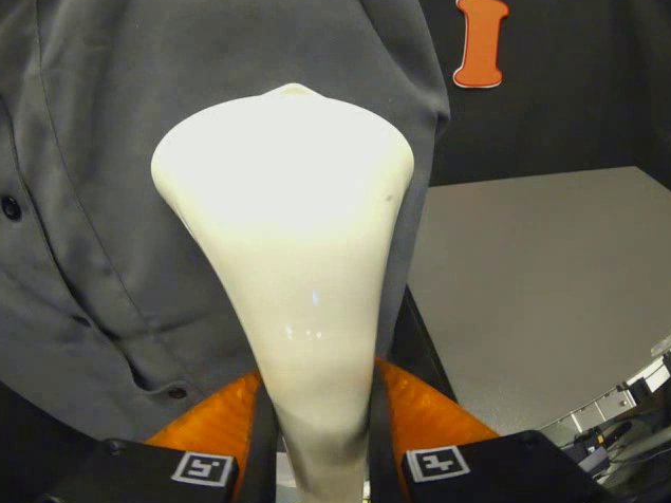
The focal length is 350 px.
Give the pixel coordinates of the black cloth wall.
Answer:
[641, 67]

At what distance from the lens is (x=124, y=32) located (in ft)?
0.33

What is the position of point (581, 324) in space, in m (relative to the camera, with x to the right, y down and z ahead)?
(0.214, 0.078, 0.240)

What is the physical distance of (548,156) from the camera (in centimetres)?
101.2

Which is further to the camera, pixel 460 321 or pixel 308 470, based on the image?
pixel 460 321

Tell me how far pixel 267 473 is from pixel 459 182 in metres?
1.09

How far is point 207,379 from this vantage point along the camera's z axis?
0.816 feet

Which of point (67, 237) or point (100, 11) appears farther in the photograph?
point (67, 237)

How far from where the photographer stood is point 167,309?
0.20 meters

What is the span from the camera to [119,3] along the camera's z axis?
0.09 m

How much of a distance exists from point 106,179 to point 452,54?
939 millimetres

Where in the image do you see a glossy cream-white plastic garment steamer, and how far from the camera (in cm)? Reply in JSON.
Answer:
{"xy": [293, 257], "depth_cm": 10.9}

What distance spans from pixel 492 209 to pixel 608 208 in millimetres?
194

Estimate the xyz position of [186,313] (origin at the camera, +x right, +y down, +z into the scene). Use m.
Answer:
(-0.094, 0.047, 0.204)

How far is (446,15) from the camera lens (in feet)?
2.17

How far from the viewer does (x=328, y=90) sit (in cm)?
14.1

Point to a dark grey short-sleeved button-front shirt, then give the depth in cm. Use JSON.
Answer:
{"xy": [144, 96], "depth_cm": 12.5}

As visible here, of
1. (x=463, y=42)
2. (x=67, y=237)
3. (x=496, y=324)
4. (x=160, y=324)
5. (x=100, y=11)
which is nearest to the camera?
(x=100, y=11)

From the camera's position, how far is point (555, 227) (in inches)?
13.48

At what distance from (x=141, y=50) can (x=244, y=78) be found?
5.3 cm
